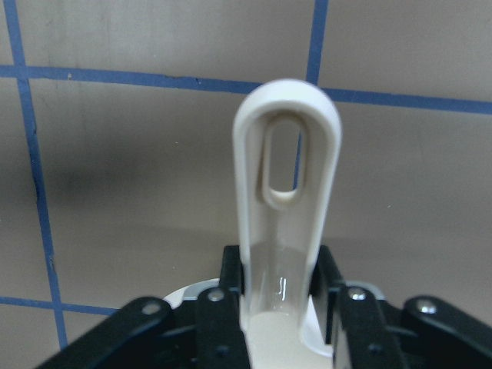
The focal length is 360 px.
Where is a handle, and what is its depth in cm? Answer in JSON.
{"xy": [280, 223], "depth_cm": 14.7}
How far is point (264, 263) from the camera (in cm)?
15.5
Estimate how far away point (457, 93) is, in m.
0.272
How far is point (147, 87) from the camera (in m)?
0.286
